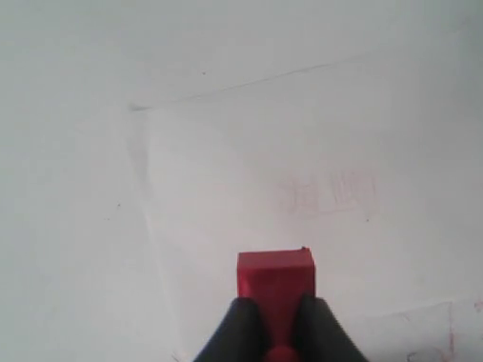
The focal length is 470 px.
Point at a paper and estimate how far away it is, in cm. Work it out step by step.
Location: (351, 161)
Edge pixels: (293, 74), (347, 315)
Size in the image = √((347 - 293)² + (315 - 74)²) = 247 px
True size ≈ 10.4 cm
Depth = focal length × true size / size in the image = 470 × 10.4 / 247 = 19.8 cm
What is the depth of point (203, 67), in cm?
19.4
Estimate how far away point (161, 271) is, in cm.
20.2
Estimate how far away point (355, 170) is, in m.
0.194
